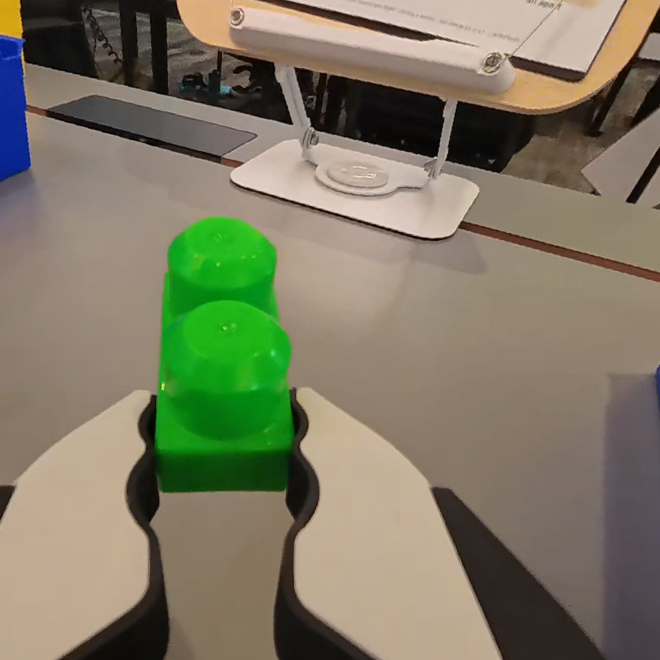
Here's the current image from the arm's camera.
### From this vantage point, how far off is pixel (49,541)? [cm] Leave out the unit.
6.8

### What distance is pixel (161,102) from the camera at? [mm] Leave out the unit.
730

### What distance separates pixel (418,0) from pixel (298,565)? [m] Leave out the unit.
0.439

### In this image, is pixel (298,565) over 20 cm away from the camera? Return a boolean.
false

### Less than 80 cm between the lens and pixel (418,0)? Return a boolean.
true

